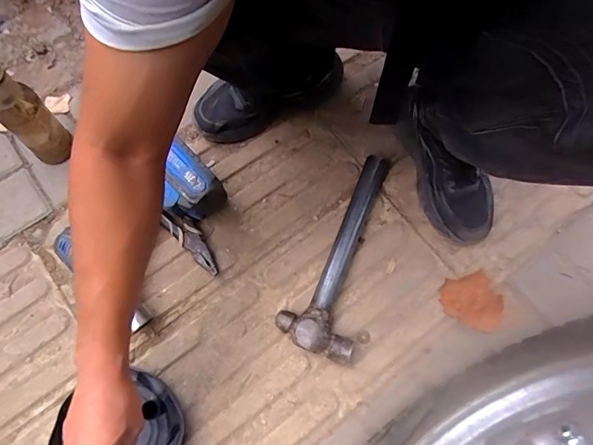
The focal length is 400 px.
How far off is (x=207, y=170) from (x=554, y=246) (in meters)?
0.55

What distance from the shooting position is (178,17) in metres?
0.26

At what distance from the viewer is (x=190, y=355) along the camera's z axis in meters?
0.56

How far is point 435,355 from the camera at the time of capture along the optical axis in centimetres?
59.1

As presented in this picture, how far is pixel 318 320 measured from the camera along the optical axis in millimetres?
559

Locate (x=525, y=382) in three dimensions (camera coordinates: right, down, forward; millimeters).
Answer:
(241, 169, 445)

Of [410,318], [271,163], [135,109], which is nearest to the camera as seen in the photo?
[135,109]

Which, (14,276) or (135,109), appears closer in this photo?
(135,109)

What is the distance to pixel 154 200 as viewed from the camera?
15.37 inches

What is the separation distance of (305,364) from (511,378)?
25.2 centimetres

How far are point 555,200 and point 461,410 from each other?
1.337 ft

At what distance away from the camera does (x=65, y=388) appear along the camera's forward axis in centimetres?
53.5

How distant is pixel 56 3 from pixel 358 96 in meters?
0.58

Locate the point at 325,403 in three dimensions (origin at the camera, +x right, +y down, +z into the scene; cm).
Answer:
(3.9, 24.9, 55.8)

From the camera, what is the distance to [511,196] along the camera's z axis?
68.0 centimetres

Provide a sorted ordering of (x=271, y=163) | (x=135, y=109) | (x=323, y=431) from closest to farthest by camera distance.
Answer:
1. (x=135, y=109)
2. (x=323, y=431)
3. (x=271, y=163)

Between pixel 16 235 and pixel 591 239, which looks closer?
pixel 16 235

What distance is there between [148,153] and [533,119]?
334 millimetres

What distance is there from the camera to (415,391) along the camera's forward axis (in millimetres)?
578

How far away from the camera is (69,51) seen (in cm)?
69.4

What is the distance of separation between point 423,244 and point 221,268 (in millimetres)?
316

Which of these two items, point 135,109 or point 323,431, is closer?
point 135,109

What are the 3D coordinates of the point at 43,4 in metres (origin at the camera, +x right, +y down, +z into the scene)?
(-0.474, -0.409, 0.717)
